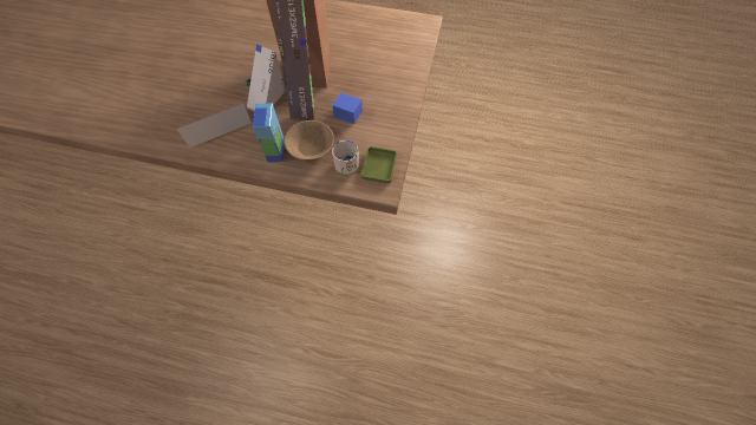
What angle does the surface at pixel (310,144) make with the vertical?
90 degrees

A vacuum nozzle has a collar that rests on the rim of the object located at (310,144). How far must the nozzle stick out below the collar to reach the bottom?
0.019 meters

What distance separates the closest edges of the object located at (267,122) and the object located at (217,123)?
0.058 meters

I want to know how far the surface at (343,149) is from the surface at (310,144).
0.070 meters

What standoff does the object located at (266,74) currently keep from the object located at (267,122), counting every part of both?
0.065 meters

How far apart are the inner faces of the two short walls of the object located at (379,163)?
0.062 meters

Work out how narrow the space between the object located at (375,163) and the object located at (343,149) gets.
0.009 meters

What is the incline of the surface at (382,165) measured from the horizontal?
0 degrees

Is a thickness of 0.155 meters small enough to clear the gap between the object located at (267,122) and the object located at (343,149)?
nope

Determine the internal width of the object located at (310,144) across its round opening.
0.085 meters

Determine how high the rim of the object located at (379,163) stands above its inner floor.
0.008 meters

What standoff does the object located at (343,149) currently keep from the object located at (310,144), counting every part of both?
0.013 meters

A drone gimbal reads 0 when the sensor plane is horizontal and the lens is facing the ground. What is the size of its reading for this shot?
28 degrees

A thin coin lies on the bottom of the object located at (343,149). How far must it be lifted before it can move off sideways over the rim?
0.040 meters

